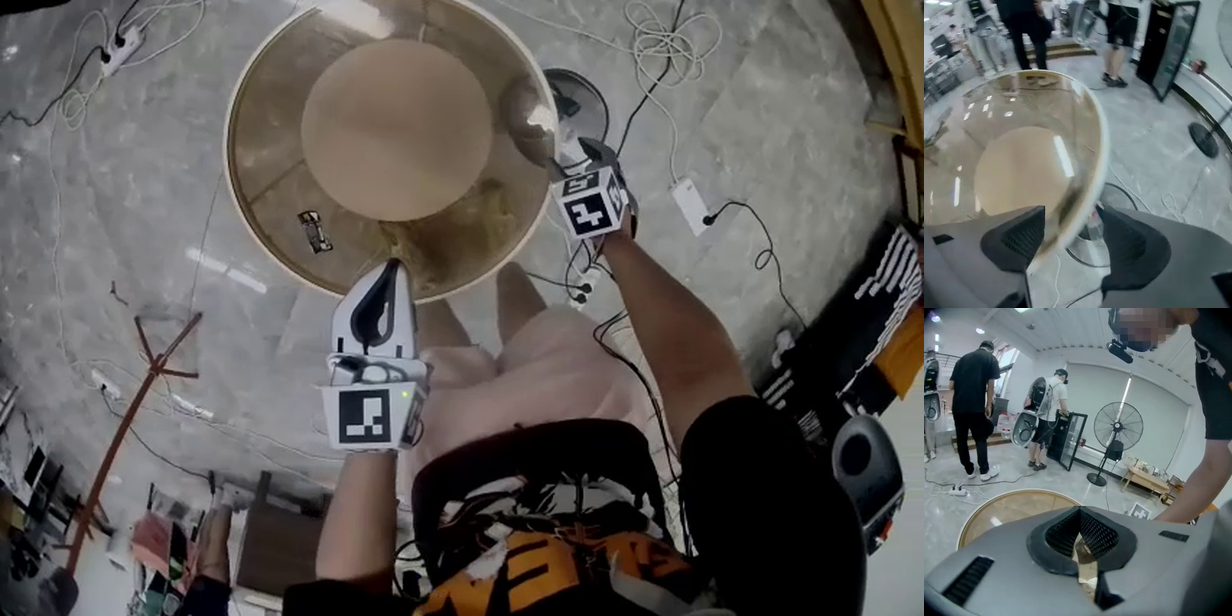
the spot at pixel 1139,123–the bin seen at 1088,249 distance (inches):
35.8
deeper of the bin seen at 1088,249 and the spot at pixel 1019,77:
bin seen at 1088,249
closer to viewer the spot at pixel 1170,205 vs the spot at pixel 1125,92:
spot at pixel 1170,205
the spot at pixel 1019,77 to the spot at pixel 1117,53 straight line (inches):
39.6
